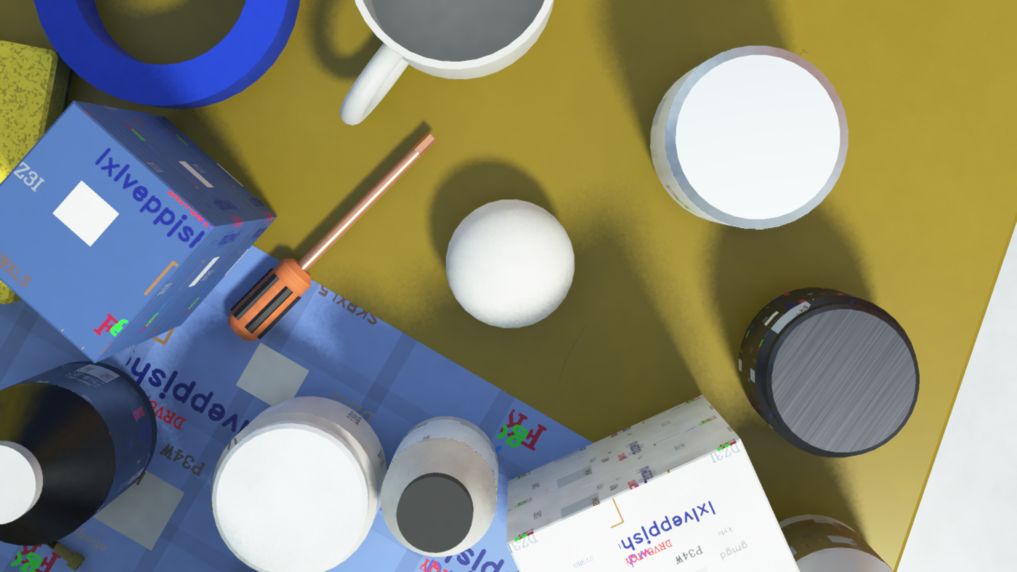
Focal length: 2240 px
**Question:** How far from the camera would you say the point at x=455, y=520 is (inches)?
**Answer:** 35 inches

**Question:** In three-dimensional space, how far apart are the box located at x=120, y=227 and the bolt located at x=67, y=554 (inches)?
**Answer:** 10 inches

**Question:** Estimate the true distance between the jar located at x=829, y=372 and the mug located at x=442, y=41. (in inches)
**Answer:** 9 inches

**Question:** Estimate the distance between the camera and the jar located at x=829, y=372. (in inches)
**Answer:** 36 inches

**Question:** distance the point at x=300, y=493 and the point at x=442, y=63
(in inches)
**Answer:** 7 inches

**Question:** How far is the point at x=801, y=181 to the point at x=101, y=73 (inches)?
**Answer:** 12 inches

